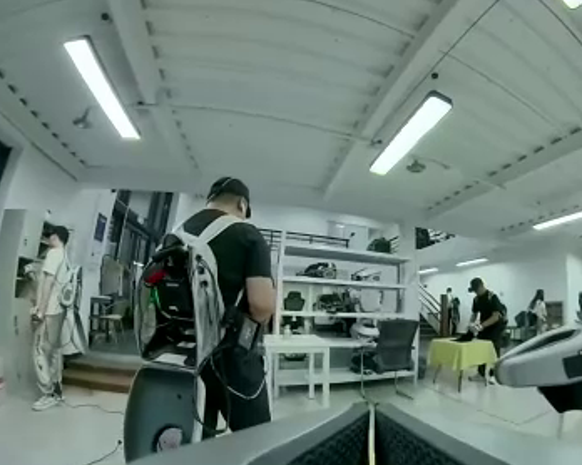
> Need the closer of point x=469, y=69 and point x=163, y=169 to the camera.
point x=469, y=69
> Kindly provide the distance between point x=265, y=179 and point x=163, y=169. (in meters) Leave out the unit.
1.51
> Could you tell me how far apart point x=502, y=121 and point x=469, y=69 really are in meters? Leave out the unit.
0.78
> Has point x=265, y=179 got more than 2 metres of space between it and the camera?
yes
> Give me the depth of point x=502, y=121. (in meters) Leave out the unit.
1.91
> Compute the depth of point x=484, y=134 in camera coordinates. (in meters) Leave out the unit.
2.16
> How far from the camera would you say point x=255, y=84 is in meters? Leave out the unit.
2.27
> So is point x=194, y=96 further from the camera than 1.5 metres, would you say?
yes
